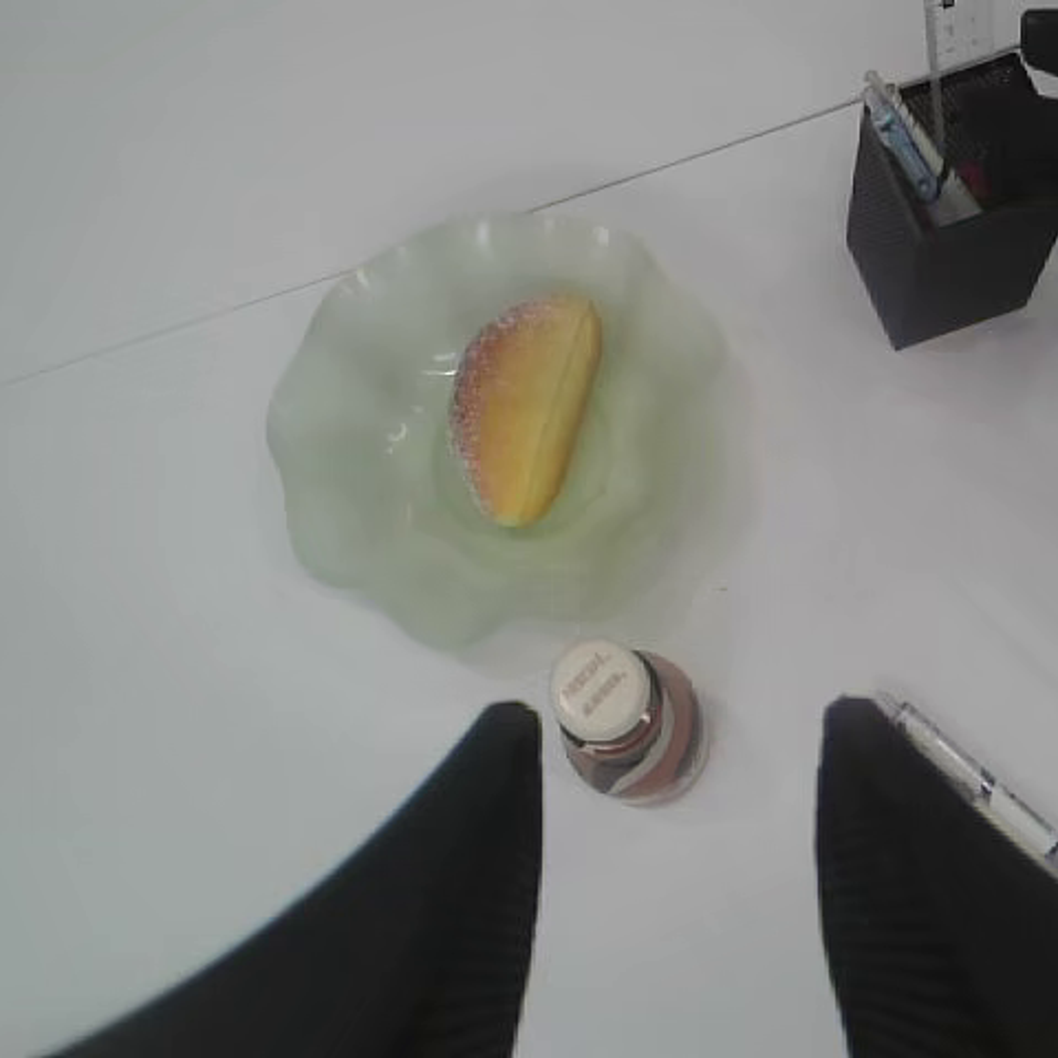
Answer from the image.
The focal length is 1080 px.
Accounting for perspective, the smaller of the plate located at (x=384, y=519) and the bread located at (x=527, y=373) is the bread.
As the camera sees it, getting the plate located at (x=384, y=519) to the pen holder located at (x=937, y=281) takes a move of 260 millimetres right, 109 millimetres up and 36 millimetres back.
direction to move the pen holder located at (x=937, y=281) to reach the bread located at (x=527, y=373), left or right: left
